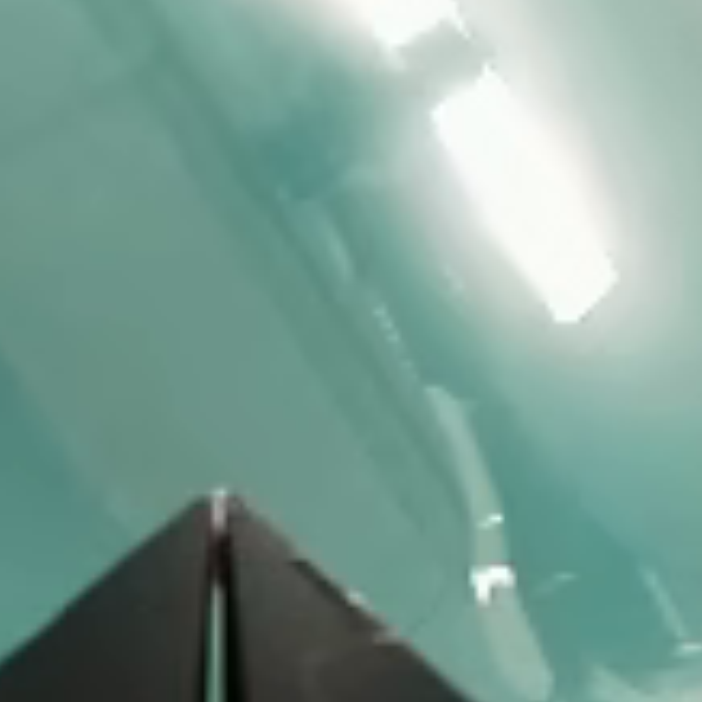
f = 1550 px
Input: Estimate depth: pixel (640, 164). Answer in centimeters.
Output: From where the picture was taken, pixel (640, 164) is about 57.3 cm away.
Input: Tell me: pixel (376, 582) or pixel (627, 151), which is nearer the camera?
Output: Between pixel (376, 582) and pixel (627, 151), the one closer to the camera is pixel (376, 582).
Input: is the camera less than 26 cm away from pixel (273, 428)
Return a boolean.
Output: False
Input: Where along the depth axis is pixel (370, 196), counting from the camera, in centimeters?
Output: From the lens, pixel (370, 196) is about 50.3 cm away.
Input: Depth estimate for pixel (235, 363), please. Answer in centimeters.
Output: The camera sees pixel (235, 363) at a depth of 46.7 cm.
